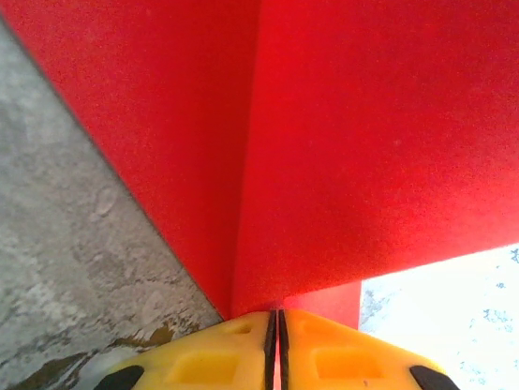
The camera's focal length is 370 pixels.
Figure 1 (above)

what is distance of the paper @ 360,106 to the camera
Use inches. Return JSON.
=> {"result_in": 2.8}
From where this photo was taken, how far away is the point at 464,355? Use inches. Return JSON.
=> {"result_in": 23.9}
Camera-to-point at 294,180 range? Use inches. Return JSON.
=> {"result_in": 2.9}
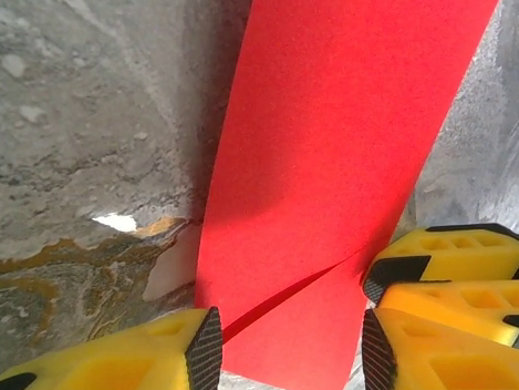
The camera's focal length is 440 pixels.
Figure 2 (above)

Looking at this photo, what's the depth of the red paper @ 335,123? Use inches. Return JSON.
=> {"result_in": 4.1}
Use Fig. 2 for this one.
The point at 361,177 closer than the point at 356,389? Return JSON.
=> {"result": true}
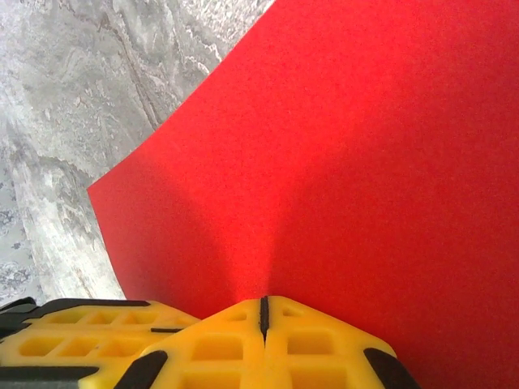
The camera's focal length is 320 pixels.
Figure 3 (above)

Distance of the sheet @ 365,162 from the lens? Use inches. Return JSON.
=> {"result_in": 2.7}
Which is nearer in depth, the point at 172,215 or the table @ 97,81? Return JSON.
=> {"result": "point at 172,215"}
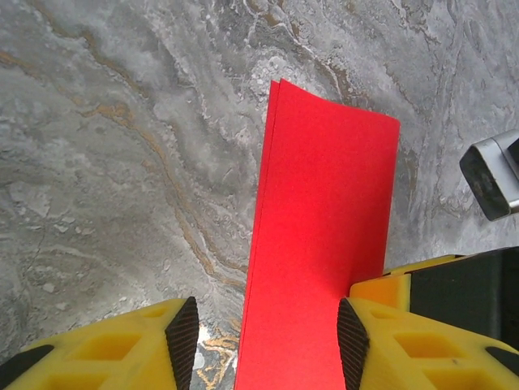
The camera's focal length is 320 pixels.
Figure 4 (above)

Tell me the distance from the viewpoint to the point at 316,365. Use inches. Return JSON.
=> {"result_in": 6.7}
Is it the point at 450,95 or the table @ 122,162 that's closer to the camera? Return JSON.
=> {"result": "table @ 122,162"}
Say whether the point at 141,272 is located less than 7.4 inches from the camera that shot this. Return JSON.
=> {"result": true}
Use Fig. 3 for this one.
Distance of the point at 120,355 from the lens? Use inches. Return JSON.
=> {"result_in": 3.7}
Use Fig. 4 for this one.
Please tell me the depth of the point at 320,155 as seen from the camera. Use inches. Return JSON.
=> {"result_in": 6.4}
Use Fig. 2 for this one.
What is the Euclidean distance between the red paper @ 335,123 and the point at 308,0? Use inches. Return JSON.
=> {"result_in": 1.3}
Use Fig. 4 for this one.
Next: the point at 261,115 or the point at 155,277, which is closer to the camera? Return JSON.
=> {"result": "point at 155,277"}
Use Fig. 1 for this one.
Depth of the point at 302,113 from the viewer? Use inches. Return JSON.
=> {"result_in": 2.7}
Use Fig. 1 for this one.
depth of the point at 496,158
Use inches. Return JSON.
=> {"result_in": 2.9}
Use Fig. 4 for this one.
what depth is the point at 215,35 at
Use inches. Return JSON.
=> {"result_in": 4.7}
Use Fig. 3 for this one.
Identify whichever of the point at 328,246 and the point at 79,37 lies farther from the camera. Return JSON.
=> {"result": "point at 79,37"}
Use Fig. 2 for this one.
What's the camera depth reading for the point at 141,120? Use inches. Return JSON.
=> {"result_in": 2.9}
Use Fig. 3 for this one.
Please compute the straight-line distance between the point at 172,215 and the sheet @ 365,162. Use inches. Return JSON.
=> {"result_in": 3.2}
